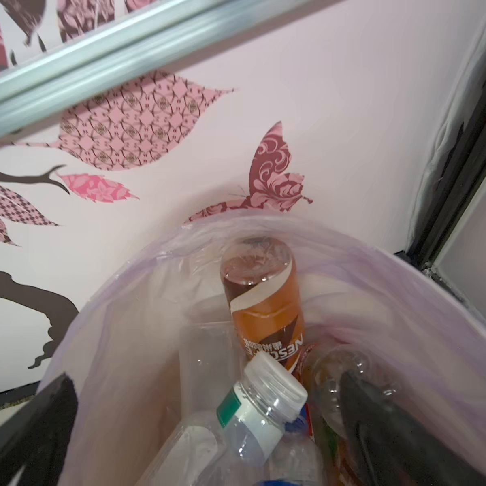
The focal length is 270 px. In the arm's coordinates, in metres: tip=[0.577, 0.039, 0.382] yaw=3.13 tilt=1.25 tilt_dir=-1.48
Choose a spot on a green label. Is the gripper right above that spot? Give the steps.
Green label: pixel (229, 406)
Going straight down, the gripper lands at: (252, 441)
Offset right in the picture ≈ -0.011 m
Offset up in the picture ≈ 0.018 m
Picture right, in the arm's axes = (cos(yaw), sin(yaw)) = (cos(3.13), sin(3.13)) = (-1.000, 0.012)
Picture up, in the arm's axes = (-sin(yaw), cos(yaw)) = (-0.012, -1.000)
Move = offset right · picture right + offset up · picture up = -0.011 · (-1.000, 0.012) + 0.018 · (-0.012, -1.000) = (0.011, -0.018) m
Target = tip + move = (0.577, 0.039) + (0.011, -0.018) = (0.588, 0.021) m
Distance to move = √(0.011² + (-0.018)²) = 0.021 m
Lined up (within 0.02 m)? 0.021 ≥ 0.02, so no
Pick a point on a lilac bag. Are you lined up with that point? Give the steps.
Lilac bag: pixel (369, 301)
Going straight down, the gripper lands at: (252, 441)
Offset right in the picture ≈ 0.096 m
Offset up in the picture ≈ 0.073 m
Picture right, in the arm's axes = (cos(yaw), sin(yaw)) = (cos(3.13), sin(3.13)) = (-1.000, 0.012)
Picture up, in the arm's axes = (-sin(yaw), cos(yaw)) = (-0.012, -1.000)
Move = offset right · picture right + offset up · picture up = 0.096 · (-1.000, 0.012) + 0.073 · (-0.012, -1.000) = (-0.097, -0.072) m
Target = tip + move = (0.577, 0.039) + (-0.097, -0.072) = (0.480, -0.033) m
Distance to move = √((-0.097)² + (-0.072)²) = 0.121 m
Lined up (within 0.02 m)? 0.121 ≥ 0.02, so no
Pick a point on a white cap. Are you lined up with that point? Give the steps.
White cap: pixel (280, 390)
Going straight down, the gripper lands at: (252, 441)
Offset right in the picture ≈ 0.023 m
Offset up in the picture ≈ 0.021 m
Picture right, in the arm's axes = (cos(yaw), sin(yaw)) = (cos(3.13), sin(3.13)) = (-1.000, 0.012)
Picture up, in the arm's axes = (-sin(yaw), cos(yaw)) = (-0.012, -1.000)
Move = offset right · picture right + offset up · picture up = 0.023 · (-1.000, 0.012) + 0.021 · (-0.012, -1.000) = (-0.023, -0.021) m
Target = tip + move = (0.577, 0.039) + (-0.023, -0.021) = (0.554, 0.018) m
Distance to move = √((-0.023)² + (-0.021)²) = 0.031 m
Lined up (within 0.02 m)? 0.031 ≥ 0.02, so no
